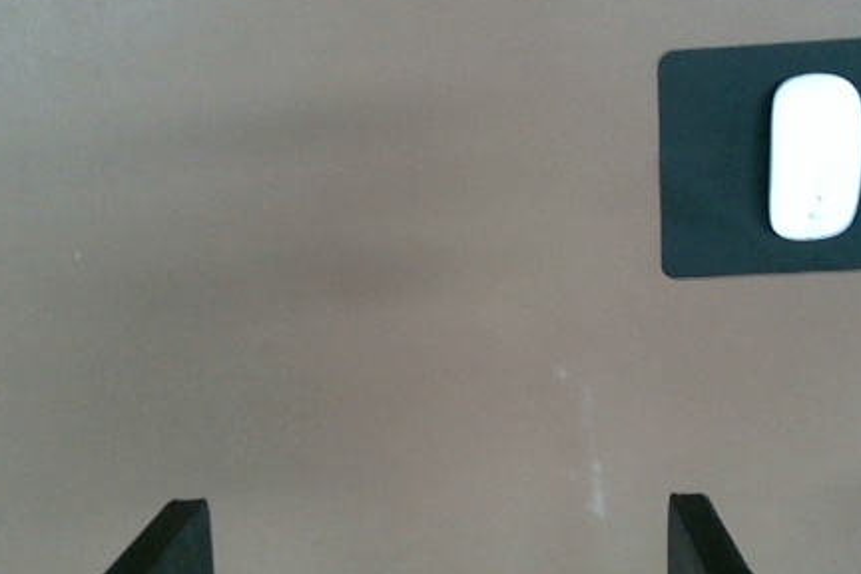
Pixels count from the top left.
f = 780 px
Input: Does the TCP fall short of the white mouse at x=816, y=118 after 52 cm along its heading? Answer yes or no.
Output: no
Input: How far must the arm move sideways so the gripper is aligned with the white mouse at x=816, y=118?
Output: right: 22.5 cm
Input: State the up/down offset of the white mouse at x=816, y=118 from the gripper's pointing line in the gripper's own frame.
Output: up: 9.7 cm
